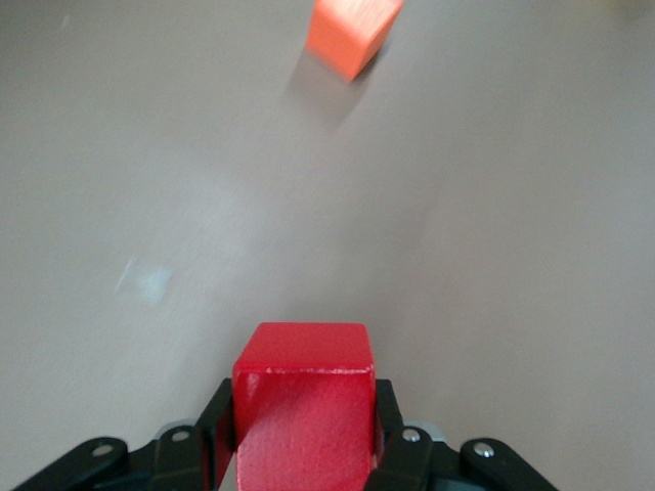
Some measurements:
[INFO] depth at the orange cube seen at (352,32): 28.5 centimeters
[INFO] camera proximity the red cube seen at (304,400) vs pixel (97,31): the red cube seen at (304,400)
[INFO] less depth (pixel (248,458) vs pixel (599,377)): pixel (248,458)
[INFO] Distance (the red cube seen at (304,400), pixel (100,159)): 23.7 centimeters
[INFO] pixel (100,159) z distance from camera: 27.5 centimeters
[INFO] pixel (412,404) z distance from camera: 29.4 centimeters
